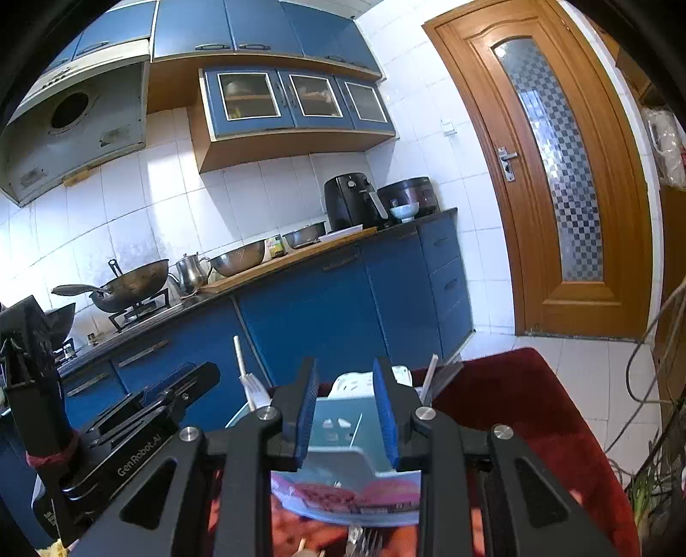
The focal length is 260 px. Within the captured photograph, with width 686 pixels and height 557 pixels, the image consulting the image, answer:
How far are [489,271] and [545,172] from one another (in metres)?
0.662

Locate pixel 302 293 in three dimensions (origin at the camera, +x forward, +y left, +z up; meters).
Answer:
(0.782, 0.124, 0.012)

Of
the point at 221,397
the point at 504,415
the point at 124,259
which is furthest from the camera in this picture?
the point at 124,259

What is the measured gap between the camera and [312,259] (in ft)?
2.617

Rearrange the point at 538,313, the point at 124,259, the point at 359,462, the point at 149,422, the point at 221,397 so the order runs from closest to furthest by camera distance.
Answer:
1. the point at 149,422
2. the point at 359,462
3. the point at 221,397
4. the point at 124,259
5. the point at 538,313

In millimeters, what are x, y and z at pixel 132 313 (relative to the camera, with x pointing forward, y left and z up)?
(639, 672, -51)

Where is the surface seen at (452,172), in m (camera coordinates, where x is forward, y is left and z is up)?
(1.265, -0.607, 0.701)

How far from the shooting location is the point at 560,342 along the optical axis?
1067 mm

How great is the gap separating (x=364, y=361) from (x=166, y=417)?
0.881m

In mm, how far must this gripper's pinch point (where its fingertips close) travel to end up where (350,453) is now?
82

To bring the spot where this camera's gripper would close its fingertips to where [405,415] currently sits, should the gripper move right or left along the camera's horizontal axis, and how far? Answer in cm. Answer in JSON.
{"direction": "right", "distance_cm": 1.9}

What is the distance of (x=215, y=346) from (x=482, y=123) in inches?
59.49

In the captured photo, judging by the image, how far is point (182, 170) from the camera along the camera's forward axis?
943 millimetres

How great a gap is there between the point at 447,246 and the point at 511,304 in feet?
1.705

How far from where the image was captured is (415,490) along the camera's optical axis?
17.1 cm

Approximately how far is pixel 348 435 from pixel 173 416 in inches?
7.03

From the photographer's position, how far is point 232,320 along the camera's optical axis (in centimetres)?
65.1

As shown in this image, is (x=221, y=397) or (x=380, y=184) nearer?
(x=221, y=397)

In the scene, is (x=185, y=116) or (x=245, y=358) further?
(x=185, y=116)

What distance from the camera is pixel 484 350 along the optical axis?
4.372 ft

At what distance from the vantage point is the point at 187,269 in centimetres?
90.2

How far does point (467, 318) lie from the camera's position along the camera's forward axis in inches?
58.74

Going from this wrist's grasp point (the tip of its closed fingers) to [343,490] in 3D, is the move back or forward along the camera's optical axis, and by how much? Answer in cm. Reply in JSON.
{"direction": "forward", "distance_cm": 5.4}

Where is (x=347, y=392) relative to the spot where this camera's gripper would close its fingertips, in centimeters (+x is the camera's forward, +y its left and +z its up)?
(19.9, -0.4, -8.7)

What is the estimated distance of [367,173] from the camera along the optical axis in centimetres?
164.5

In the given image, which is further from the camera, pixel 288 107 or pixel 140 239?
pixel 288 107

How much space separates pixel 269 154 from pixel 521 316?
5.335 ft
